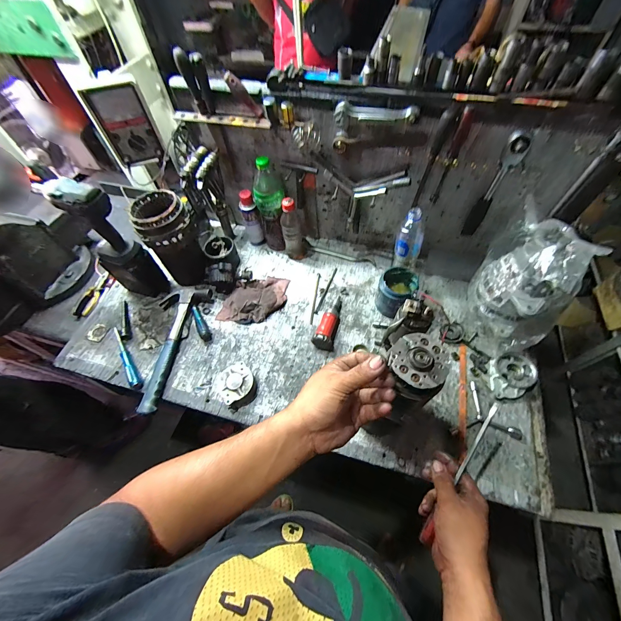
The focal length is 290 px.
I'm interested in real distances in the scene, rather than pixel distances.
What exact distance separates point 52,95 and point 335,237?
49.62 inches

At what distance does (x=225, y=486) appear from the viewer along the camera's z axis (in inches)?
12.88

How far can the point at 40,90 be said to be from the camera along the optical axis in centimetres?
107.4

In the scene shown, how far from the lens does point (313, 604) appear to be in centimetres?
24.3

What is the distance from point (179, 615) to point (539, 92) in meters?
0.795

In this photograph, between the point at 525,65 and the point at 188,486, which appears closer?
the point at 188,486

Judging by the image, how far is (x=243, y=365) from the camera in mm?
660

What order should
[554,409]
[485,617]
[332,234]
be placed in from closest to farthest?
1. [485,617]
2. [332,234]
3. [554,409]

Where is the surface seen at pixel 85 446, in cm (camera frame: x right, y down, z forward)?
(-105.6, 63.9, 134.6)

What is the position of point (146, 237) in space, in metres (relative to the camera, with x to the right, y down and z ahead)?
(-0.380, -0.169, 0.667)

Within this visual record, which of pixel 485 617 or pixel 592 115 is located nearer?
pixel 485 617

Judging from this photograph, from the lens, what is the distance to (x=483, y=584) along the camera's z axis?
1.110 feet

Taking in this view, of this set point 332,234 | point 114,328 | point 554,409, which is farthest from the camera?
point 554,409

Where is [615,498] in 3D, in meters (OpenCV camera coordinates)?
(1.180, 0.727, 1.113)

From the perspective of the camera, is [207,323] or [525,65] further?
[207,323]

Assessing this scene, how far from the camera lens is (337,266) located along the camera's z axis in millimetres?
843

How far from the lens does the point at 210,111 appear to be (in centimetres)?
64.4

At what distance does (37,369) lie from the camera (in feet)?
5.031

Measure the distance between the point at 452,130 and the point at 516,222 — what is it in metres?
0.274

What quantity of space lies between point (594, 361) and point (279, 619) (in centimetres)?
168.9

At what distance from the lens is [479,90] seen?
49.5 centimetres

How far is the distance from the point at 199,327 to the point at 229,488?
0.485 metres

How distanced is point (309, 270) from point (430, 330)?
369 millimetres
